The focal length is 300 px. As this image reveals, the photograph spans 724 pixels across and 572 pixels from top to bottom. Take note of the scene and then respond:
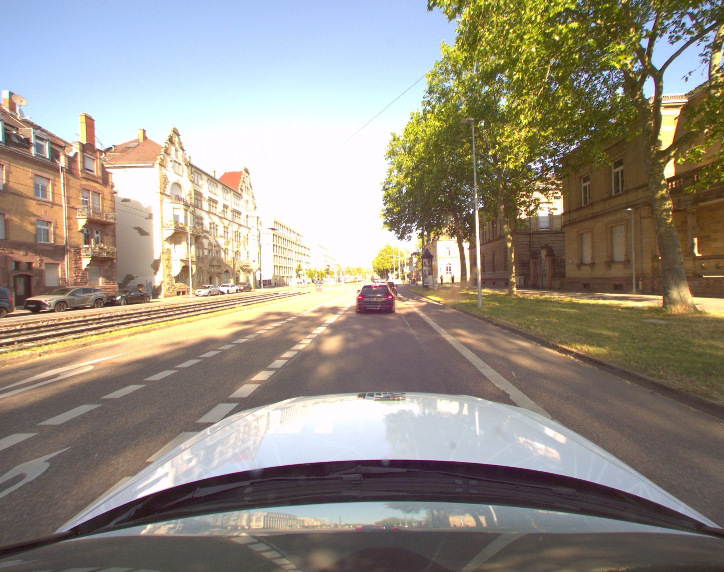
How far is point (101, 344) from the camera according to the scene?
307 inches

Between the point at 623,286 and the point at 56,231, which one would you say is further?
the point at 56,231

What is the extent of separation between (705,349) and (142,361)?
33.3 feet

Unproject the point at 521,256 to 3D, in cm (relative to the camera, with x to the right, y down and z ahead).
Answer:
(1573, -282, 2817)

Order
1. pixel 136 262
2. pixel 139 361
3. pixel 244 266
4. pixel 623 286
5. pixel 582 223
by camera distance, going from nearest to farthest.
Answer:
pixel 139 361 → pixel 623 286 → pixel 582 223 → pixel 136 262 → pixel 244 266

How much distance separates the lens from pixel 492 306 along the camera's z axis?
41.5ft

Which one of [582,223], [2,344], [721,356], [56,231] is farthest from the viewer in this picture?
[56,231]

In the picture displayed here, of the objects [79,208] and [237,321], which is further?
[79,208]

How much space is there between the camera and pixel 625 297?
13.4 m

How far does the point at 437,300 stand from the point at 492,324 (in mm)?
10294

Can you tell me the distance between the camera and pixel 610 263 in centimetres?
1665

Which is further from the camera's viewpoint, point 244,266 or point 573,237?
point 244,266

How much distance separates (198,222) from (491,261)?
137 ft

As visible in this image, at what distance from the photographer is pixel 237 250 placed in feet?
186

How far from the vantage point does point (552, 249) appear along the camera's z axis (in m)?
28.2

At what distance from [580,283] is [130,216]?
46887mm

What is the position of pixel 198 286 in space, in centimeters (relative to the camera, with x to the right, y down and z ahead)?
(-2368, 3, 4448)

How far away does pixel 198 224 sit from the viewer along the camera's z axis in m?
44.9

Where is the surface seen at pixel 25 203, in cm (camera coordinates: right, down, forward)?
(-2522, -615, 2360)

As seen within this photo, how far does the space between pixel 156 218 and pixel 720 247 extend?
4792cm

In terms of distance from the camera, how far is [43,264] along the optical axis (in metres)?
24.8

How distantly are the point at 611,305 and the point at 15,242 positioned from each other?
36972 mm

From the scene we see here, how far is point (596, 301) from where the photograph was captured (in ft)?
40.1
